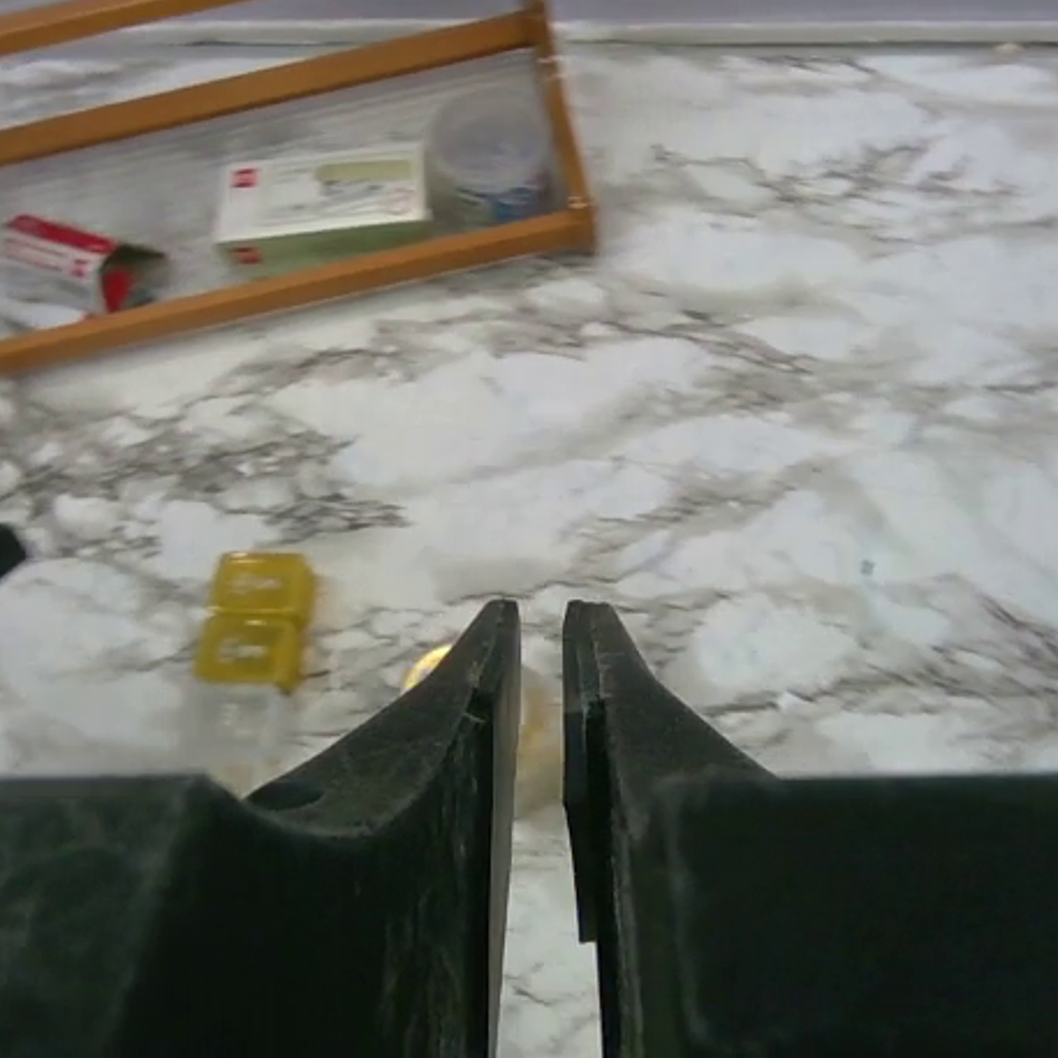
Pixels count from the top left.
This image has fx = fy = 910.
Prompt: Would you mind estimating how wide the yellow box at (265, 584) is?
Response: Around 27 mm across.

